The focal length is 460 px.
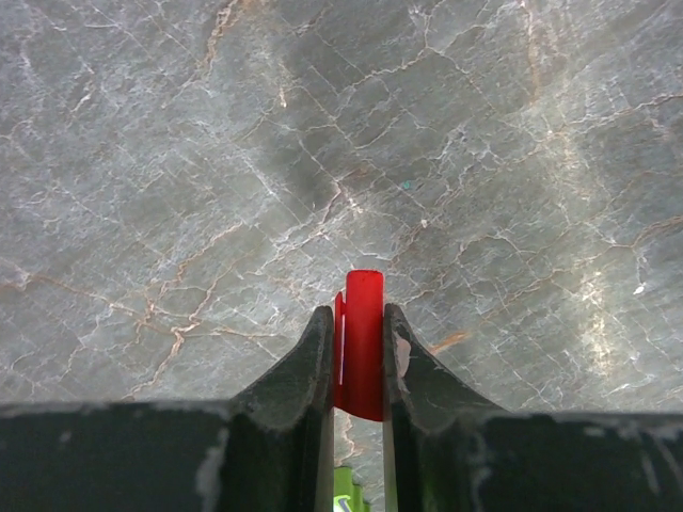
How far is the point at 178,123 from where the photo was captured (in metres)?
0.17

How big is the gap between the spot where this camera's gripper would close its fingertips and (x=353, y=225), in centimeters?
4.9

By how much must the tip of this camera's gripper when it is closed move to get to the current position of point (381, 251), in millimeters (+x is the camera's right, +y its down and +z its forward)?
(10, -21, 43)

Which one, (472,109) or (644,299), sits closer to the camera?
(472,109)

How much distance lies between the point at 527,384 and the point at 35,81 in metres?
0.25

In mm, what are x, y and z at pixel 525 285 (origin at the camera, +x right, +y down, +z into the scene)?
(82, 13, 200)

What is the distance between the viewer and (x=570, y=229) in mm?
185

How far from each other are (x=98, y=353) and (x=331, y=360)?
0.17 metres

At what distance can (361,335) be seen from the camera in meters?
0.12

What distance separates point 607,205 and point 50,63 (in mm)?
208

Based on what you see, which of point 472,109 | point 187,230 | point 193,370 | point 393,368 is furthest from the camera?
point 193,370

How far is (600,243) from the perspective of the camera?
0.19 meters

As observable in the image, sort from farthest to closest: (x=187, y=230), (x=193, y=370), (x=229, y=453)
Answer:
(x=193, y=370)
(x=187, y=230)
(x=229, y=453)

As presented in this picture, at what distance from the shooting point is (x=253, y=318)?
0.21m

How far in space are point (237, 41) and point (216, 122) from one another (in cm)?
2.9

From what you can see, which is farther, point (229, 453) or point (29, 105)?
point (29, 105)

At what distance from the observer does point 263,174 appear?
0.575 feet

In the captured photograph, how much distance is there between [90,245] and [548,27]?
0.623 feet

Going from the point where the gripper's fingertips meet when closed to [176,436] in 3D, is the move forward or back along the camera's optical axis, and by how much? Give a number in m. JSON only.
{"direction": "back", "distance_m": 0.116}

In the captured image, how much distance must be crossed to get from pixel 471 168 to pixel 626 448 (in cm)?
15.1

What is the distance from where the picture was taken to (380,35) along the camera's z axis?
0.489 feet

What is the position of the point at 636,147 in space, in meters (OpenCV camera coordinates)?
(0.111, -0.041, 0.166)

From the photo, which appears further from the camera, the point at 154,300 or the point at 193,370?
the point at 193,370

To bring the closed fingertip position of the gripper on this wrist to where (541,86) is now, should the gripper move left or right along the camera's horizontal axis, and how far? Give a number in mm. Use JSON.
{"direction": "right", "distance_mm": 63}

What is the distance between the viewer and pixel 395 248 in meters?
0.19

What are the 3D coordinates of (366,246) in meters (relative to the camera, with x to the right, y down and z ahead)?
(0.011, -0.004, 0.191)

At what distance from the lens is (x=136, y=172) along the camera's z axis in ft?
0.58
